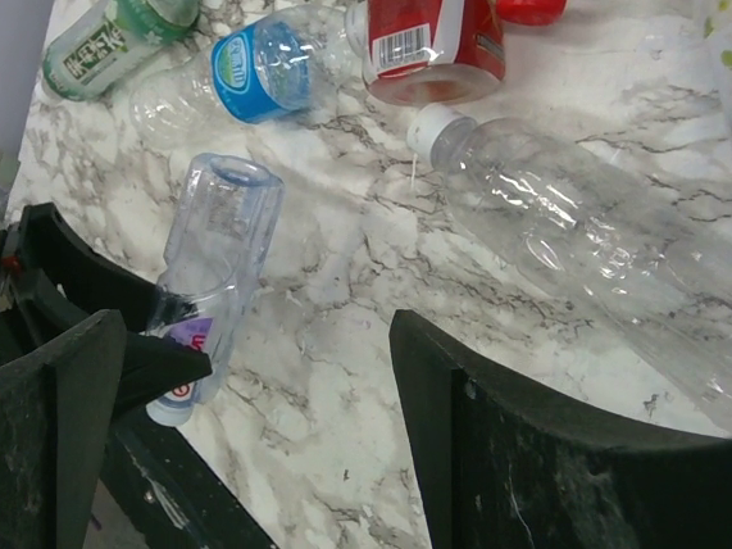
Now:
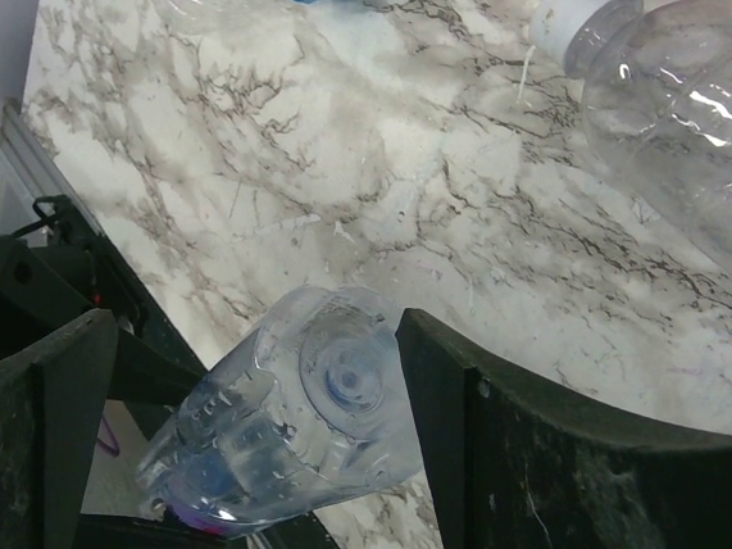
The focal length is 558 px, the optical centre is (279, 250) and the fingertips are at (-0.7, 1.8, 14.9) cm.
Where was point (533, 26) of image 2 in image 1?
[409, 137]
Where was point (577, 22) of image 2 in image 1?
[434, 134]
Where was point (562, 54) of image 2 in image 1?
[428, 155]
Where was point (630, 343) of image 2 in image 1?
[506, 358]
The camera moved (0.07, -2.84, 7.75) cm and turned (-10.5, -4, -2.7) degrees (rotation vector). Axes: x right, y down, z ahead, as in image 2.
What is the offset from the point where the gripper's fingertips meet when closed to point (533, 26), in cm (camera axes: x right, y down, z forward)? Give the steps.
Same point in image 1: (409, 137)
Lens distortion: small
Without the rotation = (409, 137) rotated by (10.5, 4, 2.7) degrees = (468, 30)
Parallax in x = 468 - 533 = -65 px
Pixels from centre = 468 - 279 = 189 px
Depth = (focal length * move right - pixels from centre * move ahead) / parallax = (558 * 0.07 - 189 * 7.75) / (-65) = (39.06 - 1464.75) / (-65) = -1425.69 / (-65) = 21.9 cm
Right of the camera = (x - centre x) * depth / focal length = (533 - 279) * 21.9 / 558 = 10.0 cm
Down from the camera = (y - centre y) * depth / focal length = (26 - 250) * 21.9 / 558 = -8.8 cm
Offset = (right, down, depth) - fingertips = (10.0, -8.8, 21.9) - (-0.7, 1.8, 14.9) = (10.7, -10.6, 7.0) cm
Between the fingers? no
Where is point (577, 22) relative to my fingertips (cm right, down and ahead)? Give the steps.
Same point in image 1: (434, 134)
Lens distortion: small
Without the rotation = (434, 134) rotated by (10.5, 4, 2.7) degrees = (496, 27)
Parallax in x = 496 - 577 = -81 px
Pixels from centre = 496 - 279 = 217 px
Depth = (focal length * move right - pixels from centre * move ahead) / parallax = (558 * 0.07 - 217 * 7.75) / (-81) = (39.06 - 1681.75) / (-81) = -1642.69 / (-81) = 20.3 cm
Right of the camera ≈ 11.0 cm
Down from the camera ≈ -8.4 cm
Offset = (right, down, depth) - fingertips = (11.0, -8.4, 20.3) - (-0.7, 1.8, 14.9) = (11.7, -10.2, 5.4) cm
Between the fingers? no
